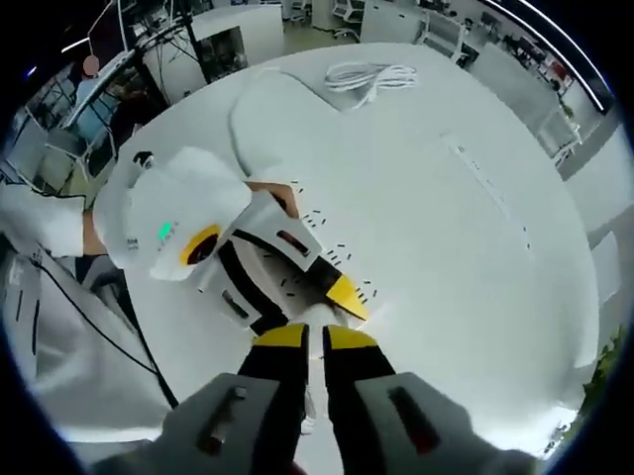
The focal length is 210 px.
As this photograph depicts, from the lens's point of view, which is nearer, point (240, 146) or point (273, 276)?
point (273, 276)

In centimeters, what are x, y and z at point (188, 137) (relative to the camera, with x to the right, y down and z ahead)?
(-23.1, -18.0, 29.7)

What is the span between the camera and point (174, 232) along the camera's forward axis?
0.082m

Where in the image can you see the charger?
[317, 317]

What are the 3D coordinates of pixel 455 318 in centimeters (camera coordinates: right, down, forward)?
(17.5, 10.3, 20.5)

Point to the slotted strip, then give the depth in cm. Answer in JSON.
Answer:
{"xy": [327, 233], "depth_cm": 21.3}

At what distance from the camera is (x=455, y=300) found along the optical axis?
0.698 feet

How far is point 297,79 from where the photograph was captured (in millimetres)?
351

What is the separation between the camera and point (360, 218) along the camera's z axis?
24.7 centimetres

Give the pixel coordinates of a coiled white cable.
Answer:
(371, 74)

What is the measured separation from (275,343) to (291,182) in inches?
7.85

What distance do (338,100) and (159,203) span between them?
1.169 ft

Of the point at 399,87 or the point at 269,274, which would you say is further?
the point at 399,87

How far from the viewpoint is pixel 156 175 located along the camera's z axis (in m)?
0.083

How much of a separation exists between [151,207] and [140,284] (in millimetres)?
229

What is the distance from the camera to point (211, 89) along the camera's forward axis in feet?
1.156

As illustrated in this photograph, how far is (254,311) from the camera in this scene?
0.147m

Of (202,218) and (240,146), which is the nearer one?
(202,218)

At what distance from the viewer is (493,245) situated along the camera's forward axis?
0.236 metres

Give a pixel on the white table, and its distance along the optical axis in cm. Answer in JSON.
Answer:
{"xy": [475, 247], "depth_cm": 23.6}

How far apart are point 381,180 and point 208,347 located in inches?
11.93
